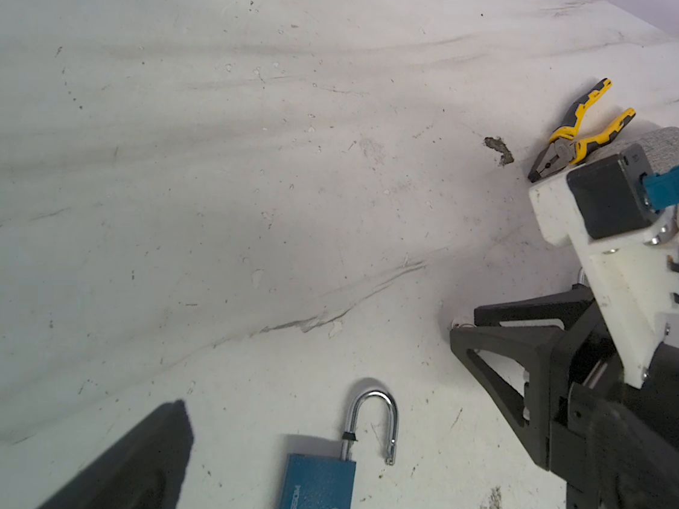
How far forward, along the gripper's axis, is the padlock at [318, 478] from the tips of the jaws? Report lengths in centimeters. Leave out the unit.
6.5
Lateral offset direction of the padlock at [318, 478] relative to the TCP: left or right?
left
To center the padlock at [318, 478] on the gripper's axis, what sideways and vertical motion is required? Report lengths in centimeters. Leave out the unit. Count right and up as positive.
[-3.8, -12.6]
